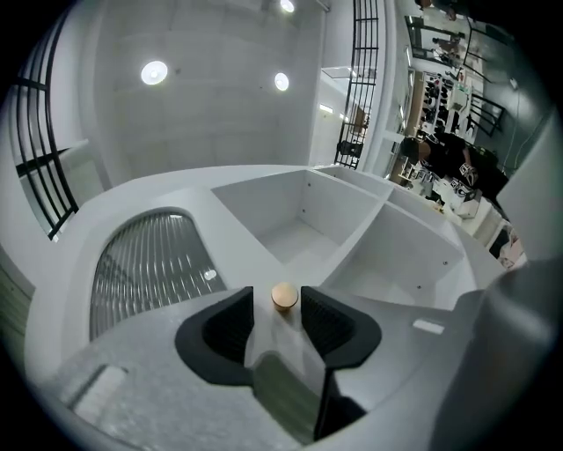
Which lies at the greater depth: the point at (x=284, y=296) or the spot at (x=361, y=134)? the spot at (x=361, y=134)
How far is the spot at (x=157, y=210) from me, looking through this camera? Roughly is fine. 208 mm
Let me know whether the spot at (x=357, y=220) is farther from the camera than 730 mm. no
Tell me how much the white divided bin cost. The photo can't show what the white divided bin cost, so I can't tell.
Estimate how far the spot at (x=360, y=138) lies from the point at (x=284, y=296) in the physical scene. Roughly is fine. 4999 mm
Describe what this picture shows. A wide-angle, tilted view shows a gripper with black fingers around a small round tan object, in front of a white structure with open compartments and a ribbed panel, with people and furniture in a bright room at the upper right.
